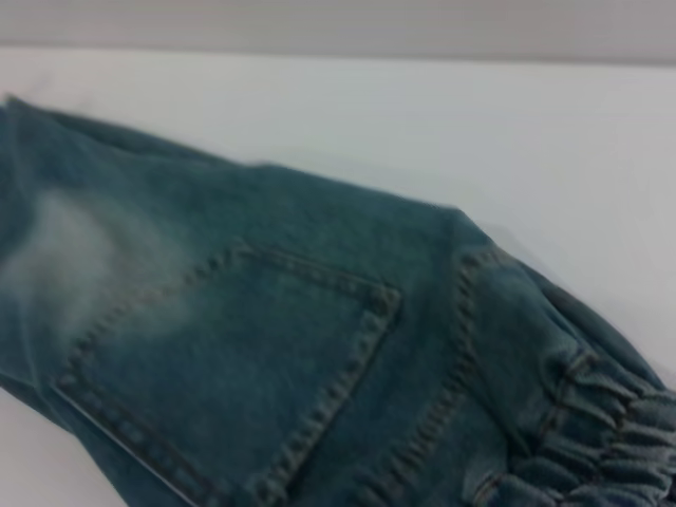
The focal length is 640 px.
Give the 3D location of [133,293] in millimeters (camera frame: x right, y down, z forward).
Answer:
(-114, 20, 346)

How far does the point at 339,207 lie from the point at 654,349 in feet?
0.531

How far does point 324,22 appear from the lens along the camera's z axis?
37.3 cm

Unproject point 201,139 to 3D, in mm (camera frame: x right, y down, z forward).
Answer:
(-89, -71, 396)

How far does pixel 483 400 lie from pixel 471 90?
0.170 meters

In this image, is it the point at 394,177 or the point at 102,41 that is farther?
the point at 102,41

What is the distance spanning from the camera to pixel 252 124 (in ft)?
1.273

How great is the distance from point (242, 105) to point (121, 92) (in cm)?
10.0

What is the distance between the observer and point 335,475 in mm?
272

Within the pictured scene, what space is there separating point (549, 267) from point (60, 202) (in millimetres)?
284

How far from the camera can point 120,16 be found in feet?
1.410

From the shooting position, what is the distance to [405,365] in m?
0.288

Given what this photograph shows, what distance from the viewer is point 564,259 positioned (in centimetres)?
28.7

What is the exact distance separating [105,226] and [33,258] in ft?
0.153

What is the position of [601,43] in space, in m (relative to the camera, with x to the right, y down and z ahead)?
(0.129, -0.107, 0.326)

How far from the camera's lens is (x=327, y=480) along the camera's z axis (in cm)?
27.3

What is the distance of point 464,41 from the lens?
35.3 centimetres

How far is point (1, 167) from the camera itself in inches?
16.41

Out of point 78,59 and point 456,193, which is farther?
point 78,59

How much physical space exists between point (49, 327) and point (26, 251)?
58 millimetres
